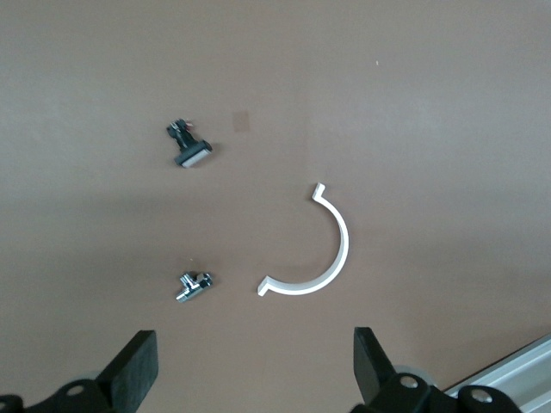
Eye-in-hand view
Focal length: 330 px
Would you say the small metal fitting at (194, 286) is left or right of the gripper? -> Confirmed: left.
tcp to the small metal fitting at (194, 286) along the approach axis, how far
Round it. -> 13 inches in the pointing direction.
